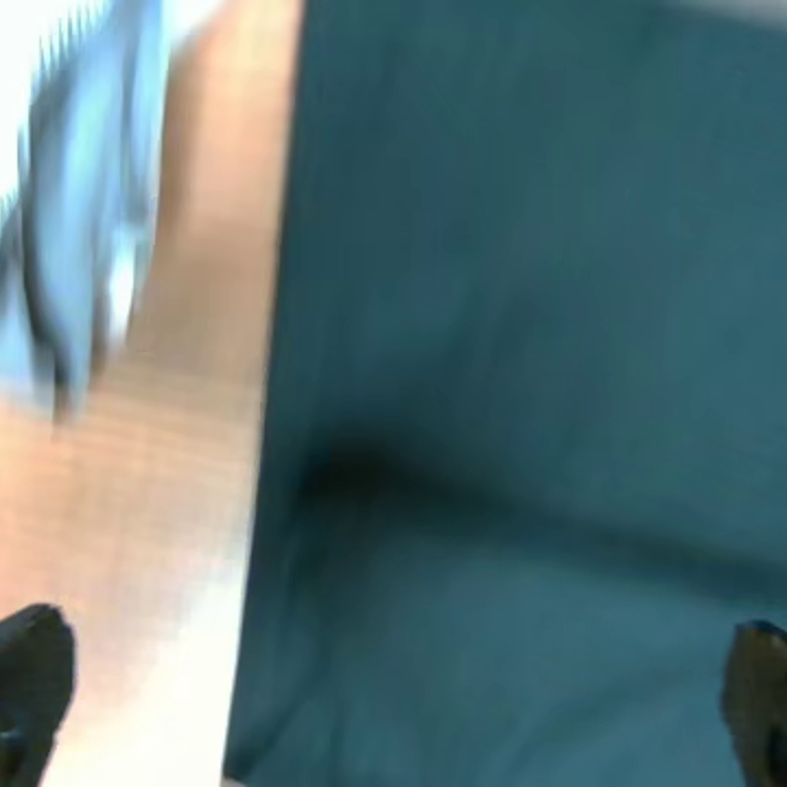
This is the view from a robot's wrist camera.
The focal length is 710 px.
distance camera to the cloth at (685, 372) (centimetres) = 24.2
lateral correction for the cloth at (685, 372) = right
